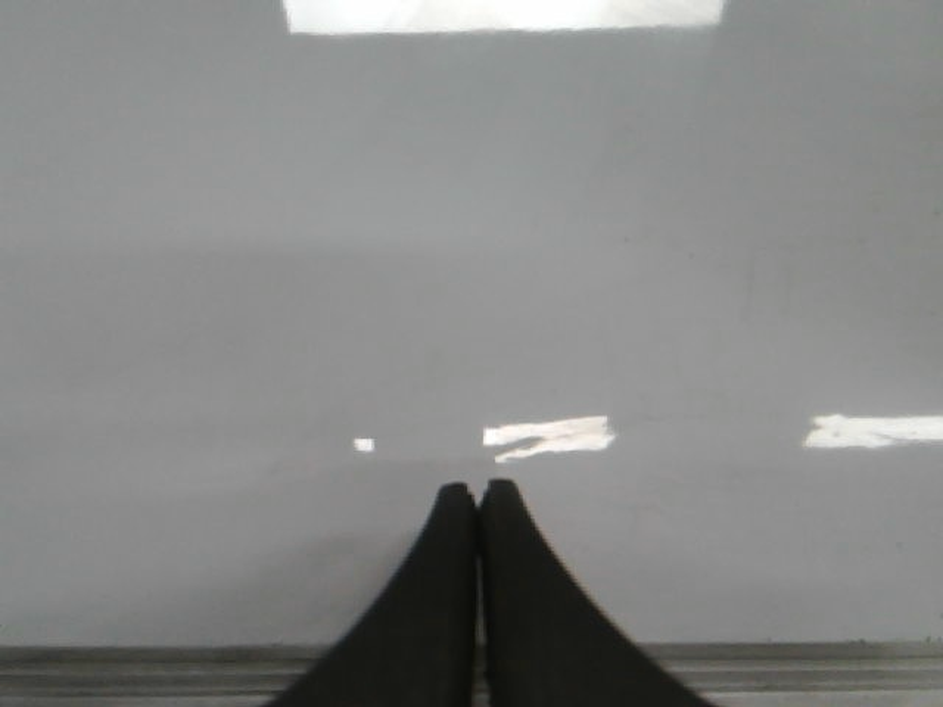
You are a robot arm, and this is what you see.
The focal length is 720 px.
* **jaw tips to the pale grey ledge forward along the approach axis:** 1.0 cm.
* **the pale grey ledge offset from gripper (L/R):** Right: 4.9 cm.
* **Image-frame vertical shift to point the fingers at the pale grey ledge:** Down.
